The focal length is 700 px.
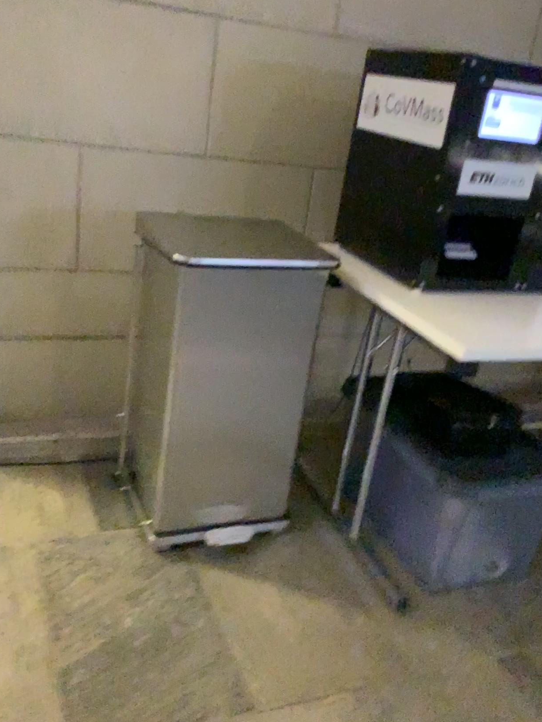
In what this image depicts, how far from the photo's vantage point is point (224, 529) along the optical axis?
1.83 metres

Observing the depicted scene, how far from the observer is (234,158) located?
7.22ft

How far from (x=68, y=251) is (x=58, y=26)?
2.05ft

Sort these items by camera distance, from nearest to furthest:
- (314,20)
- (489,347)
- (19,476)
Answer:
1. (489,347)
2. (19,476)
3. (314,20)

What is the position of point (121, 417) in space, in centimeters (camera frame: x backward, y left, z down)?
(-220, 47, 18)

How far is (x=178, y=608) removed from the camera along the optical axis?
1.59 meters

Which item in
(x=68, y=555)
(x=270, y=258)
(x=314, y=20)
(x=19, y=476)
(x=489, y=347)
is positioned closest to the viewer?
(x=489, y=347)

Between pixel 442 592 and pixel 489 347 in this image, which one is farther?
pixel 442 592

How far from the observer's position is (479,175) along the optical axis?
1.56 metres

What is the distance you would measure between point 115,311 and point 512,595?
1.44m

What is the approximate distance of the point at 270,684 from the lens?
1.44 metres

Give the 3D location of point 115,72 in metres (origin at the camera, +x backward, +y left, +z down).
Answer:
(-1.97, 0.44, -0.82)

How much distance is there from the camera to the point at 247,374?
5.33ft

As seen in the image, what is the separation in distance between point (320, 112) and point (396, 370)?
869mm

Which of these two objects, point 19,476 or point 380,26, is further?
point 380,26

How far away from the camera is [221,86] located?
2.10 meters

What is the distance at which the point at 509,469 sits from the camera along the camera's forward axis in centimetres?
175

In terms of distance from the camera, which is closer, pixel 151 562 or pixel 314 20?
pixel 151 562

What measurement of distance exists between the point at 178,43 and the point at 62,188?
0.54 meters

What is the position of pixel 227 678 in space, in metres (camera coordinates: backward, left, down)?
(-1.44, 0.09, 0.65)

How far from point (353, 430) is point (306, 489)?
298 mm

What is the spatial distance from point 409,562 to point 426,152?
3.26ft

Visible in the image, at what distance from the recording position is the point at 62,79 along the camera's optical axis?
193 cm
